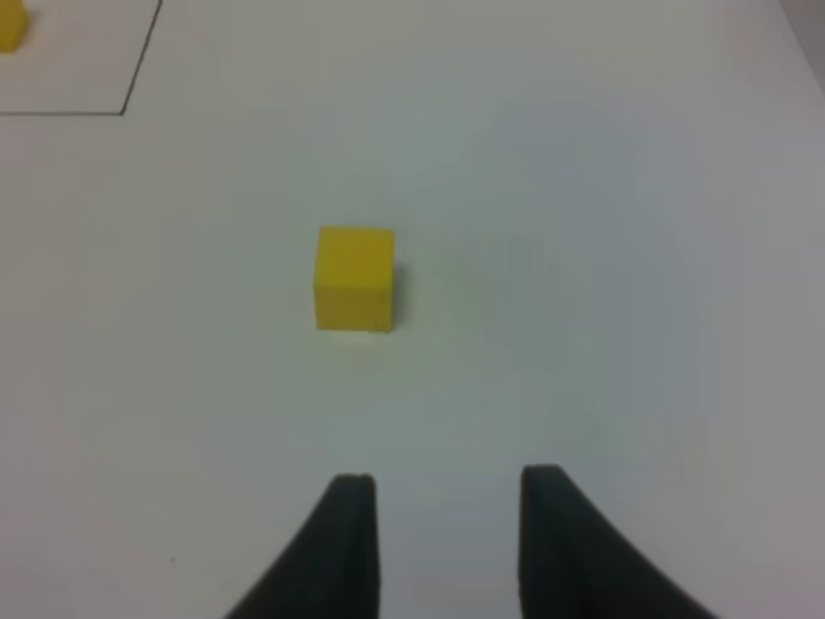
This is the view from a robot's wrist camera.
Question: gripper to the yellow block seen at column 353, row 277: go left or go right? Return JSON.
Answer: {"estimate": "left"}

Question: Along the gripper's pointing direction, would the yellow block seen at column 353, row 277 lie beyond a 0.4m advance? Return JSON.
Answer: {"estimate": false}

